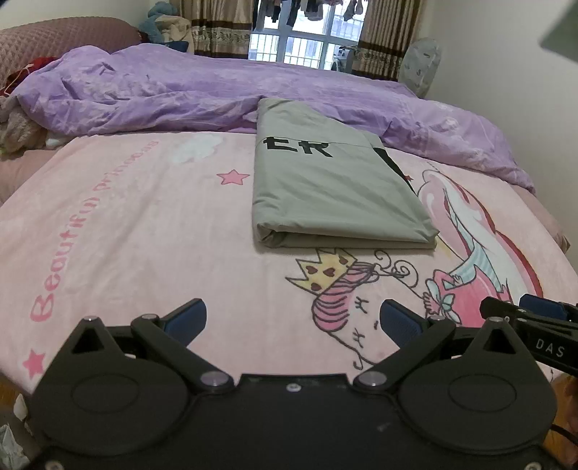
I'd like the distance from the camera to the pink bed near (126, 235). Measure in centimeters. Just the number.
30.7
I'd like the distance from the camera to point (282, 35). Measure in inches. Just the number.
121.6
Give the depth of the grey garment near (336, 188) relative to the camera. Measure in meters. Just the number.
0.380
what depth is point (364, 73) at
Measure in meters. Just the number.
2.247
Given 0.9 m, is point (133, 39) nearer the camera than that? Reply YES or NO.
NO
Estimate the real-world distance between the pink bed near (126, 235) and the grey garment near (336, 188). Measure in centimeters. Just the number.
29.9
